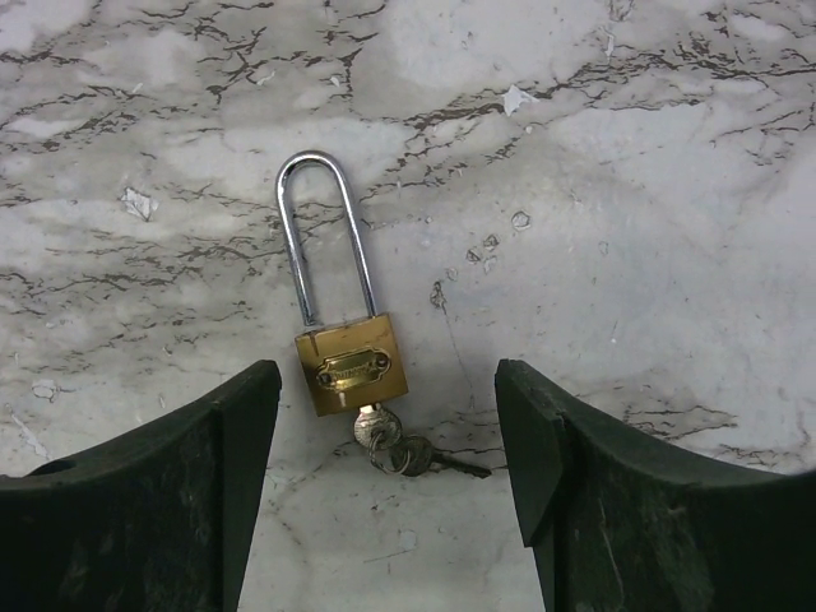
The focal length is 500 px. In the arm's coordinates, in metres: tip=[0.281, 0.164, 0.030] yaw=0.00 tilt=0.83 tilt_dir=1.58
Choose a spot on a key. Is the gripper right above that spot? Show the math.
Key: at (415, 453)
Going straight down, the gripper lands at: (387, 367)
Gap right in the picture ≈ 0.008 m
Gap up in the picture ≈ -0.031 m
Picture right, in the arm's axes = (cos(yaw), sin(yaw)) = (cos(0.00), sin(0.00)) = (1.000, 0.000)
Picture up, in the arm's axes = (-sin(yaw), cos(yaw)) = (0.000, 1.000)
Move = gap right · picture right + gap up · picture up = 0.008 · (1.000, 0.000) + (-0.031) · (0.000, 1.000) = (0.008, -0.031) m
Goal = tip + move = (0.281, 0.164) + (0.008, -0.031) = (0.289, 0.133) m
Length of the move = √(0.008² + (-0.031)²) = 0.032 m
Lined up (within 0.02 m)? 0.032 ≥ 0.02, so no
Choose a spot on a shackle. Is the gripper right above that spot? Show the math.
Shackle: at (307, 158)
Going straight down, the gripper lands at: (387, 367)
Gap right in the picture ≈ -0.025 m
Gap up in the picture ≈ 0.064 m
Picture right, in the arm's axes = (cos(yaw), sin(yaw)) = (cos(0.00), sin(0.00)) = (1.000, 0.000)
Picture up, in the arm's axes = (-sin(yaw), cos(yaw)) = (0.000, 1.000)
Move = gap right · picture right + gap up · picture up = -0.025 · (1.000, 0.000) + 0.064 · (0.000, 1.000) = (-0.025, 0.064) m
Goal = tip + move = (0.281, 0.164) + (-0.025, 0.064) = (0.256, 0.228) m
Length of the move = √((-0.025)² + 0.064²) = 0.069 m
Lined up (within 0.02 m)? 0.069 ≥ 0.02, so no
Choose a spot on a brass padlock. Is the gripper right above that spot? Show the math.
Brass padlock: at (352, 362)
Going straight down, the gripper lands at: (387, 367)
Gap right in the picture ≈ -0.011 m
Gap up in the picture ≈ 0.001 m
Picture right, in the arm's axes = (cos(yaw), sin(yaw)) = (cos(0.00), sin(0.00)) = (1.000, 0.000)
Picture up, in the arm's axes = (-sin(yaw), cos(yaw)) = (0.000, 1.000)
Move = gap right · picture right + gap up · picture up = -0.011 · (1.000, 0.000) + 0.001 · (0.000, 1.000) = (-0.011, 0.001) m
Goal = tip + move = (0.281, 0.164) + (-0.011, 0.001) = (0.270, 0.165) m
Length of the move = √((-0.011)² + 0.001²) = 0.011 m
Lined up (within 0.02 m)? 0.011 < 0.02, so yes
